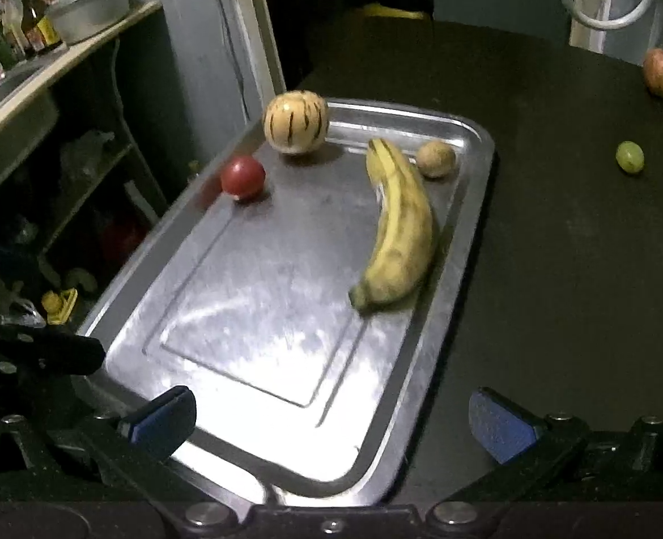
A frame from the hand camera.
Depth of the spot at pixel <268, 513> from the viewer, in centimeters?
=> 5.5cm.
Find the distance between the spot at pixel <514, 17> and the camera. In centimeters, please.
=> Close to 94.1cm.
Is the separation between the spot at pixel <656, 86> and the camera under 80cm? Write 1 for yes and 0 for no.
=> 1
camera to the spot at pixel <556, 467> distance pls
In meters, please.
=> Roughly 0.066m.
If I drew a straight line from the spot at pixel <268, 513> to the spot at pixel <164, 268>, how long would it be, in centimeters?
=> roughly 25.2cm
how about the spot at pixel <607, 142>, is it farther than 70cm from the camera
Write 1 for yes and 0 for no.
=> 0
